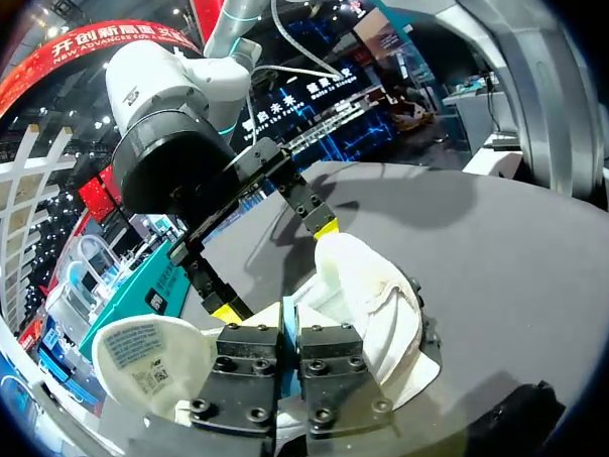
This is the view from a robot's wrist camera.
Give me the depth of the point at column 281, row 155. In centimetres, please. -> 14.5
Checking: how far is the point at column 248, row 340 from the point at column 240, row 259 in centimetres? -> 44.6
Estimate the distance from the camera to the point at column 240, row 259. In centimetres, please. -> 49.4
The point at column 282, row 105: how much farther than the point at column 248, row 340 in centimetres? -> 192.3
How far do you reckon the point at column 252, row 266 is from the point at column 281, row 155 in centimetres? -> 32.0
Tell me the distance between the camera and the point at column 252, row 266. In centimetres, please. -> 42.4
